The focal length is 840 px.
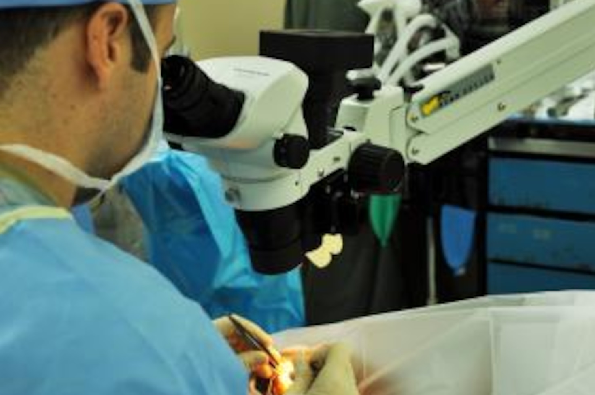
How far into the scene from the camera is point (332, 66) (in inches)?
35.4

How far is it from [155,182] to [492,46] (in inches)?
27.0

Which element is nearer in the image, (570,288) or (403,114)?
(403,114)

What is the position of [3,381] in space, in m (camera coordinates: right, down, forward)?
(-0.22, 0.14, 0.62)

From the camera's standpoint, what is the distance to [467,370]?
1136mm

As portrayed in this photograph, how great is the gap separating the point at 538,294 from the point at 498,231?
129 centimetres

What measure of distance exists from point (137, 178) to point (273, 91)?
0.75m

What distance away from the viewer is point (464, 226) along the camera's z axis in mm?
2573

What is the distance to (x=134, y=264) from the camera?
0.75 meters

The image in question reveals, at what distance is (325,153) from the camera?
93 cm

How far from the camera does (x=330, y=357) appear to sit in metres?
1.10

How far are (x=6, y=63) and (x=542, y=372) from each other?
77 cm

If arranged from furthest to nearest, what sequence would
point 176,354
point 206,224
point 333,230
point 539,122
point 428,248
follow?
1. point 428,248
2. point 539,122
3. point 206,224
4. point 333,230
5. point 176,354

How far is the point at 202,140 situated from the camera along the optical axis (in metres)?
0.86

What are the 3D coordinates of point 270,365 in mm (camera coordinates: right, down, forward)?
(-39, 237, 1182)

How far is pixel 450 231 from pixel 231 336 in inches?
58.9

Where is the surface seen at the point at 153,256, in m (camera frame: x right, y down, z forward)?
(-0.27, 0.11, 1.57)

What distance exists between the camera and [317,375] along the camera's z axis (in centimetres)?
109

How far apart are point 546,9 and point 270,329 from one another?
1.44 m

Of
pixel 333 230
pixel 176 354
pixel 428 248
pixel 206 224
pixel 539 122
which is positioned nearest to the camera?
pixel 176 354

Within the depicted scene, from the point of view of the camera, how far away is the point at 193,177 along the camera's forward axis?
152cm

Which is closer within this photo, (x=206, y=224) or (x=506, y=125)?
(x=206, y=224)

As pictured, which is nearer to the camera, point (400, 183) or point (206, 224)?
point (400, 183)
